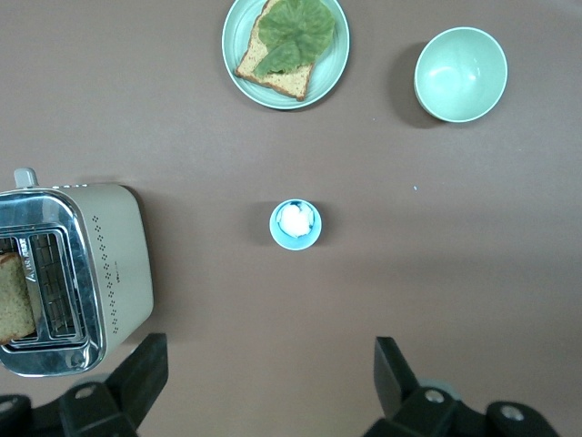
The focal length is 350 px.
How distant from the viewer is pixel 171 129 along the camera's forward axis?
1.953 ft

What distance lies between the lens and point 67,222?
44.4 centimetres

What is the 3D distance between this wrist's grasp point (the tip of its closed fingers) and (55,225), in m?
0.408

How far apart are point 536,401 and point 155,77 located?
0.887 m

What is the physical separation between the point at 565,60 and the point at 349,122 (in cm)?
35.6

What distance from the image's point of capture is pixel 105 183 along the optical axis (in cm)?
61.1

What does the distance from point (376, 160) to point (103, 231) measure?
0.435 metres

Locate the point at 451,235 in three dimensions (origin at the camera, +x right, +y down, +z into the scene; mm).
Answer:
(272, 22, 607)

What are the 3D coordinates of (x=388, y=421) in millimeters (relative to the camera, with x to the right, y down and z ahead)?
(24, 49, 87)

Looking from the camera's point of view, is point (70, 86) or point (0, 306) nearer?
point (0, 306)

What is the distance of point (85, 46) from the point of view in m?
0.580

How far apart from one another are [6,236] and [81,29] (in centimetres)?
36.1

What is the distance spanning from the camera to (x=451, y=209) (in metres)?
0.601

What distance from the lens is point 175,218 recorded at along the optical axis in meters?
0.616

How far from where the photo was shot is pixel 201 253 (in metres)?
0.624

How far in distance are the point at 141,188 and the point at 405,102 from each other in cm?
47.0

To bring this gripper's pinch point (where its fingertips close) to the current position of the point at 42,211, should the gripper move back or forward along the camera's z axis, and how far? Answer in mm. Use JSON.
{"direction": "forward", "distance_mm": 278}

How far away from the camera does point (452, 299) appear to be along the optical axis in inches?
24.49

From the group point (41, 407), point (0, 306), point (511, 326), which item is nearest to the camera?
point (41, 407)

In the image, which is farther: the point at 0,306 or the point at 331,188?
the point at 331,188

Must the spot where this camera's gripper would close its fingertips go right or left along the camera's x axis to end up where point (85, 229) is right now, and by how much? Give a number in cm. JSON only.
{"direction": "left", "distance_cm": 25.9}

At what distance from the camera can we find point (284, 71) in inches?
22.00

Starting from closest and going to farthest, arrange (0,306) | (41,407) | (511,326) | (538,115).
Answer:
(41,407)
(0,306)
(538,115)
(511,326)

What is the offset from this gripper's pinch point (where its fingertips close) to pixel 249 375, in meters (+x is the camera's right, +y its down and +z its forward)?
(-0.072, 0.223, 0.489)

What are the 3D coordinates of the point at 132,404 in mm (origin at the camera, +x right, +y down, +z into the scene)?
(-55, 62, 118)

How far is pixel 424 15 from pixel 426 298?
1.547ft

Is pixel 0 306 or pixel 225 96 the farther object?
pixel 225 96
